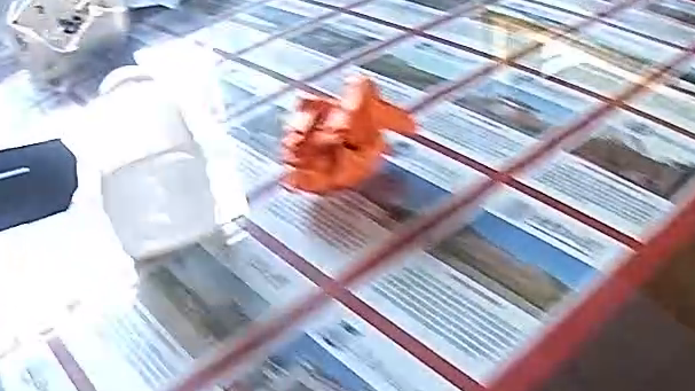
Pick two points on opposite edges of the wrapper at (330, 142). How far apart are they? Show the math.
Real span ≈ 6.1 cm
Endpoints: (286, 186), (380, 94)
Span in the image = sqrt((380 - 286)^2 + (186 - 94)^2) = 132 px
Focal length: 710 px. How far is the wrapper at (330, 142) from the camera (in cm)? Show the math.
Depth = focal length * real span / span in the image = 710 * 6.1 / 132 = 32.8 cm
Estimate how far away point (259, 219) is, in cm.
32.4
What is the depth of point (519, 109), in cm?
38.3
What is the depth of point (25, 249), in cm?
32.5
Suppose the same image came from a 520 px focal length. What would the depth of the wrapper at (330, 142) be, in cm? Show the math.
Depth = focal length * real span / span in the image = 520 * 6.1 / 132 = 24.0 cm
